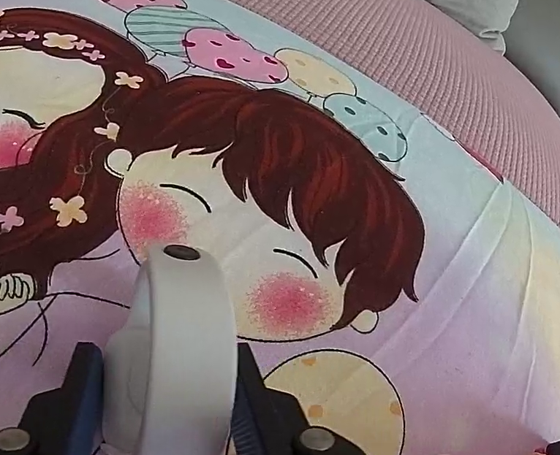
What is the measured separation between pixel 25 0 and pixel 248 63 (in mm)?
135

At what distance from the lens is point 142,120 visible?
0.574ft

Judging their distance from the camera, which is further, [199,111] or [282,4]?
[282,4]

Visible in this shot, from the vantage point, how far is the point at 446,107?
0.372 m

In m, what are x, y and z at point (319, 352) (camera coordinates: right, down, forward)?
(0.015, 0.042, 0.150)

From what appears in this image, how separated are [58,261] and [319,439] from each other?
9.5 centimetres

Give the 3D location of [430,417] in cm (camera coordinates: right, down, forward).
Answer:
(6.1, 6.9, 15.3)

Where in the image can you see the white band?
(172, 383)

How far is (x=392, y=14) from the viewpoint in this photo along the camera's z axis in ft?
1.593

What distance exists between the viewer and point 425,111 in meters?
0.347

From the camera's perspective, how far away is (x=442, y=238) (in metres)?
0.220

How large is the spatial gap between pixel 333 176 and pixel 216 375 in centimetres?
13.5

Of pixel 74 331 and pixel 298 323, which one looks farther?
pixel 298 323

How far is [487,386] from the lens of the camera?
17.4cm

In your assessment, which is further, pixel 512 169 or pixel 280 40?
pixel 512 169

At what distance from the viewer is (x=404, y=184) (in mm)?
234

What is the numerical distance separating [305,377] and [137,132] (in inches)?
4.42

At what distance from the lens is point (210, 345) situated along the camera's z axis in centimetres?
9.1
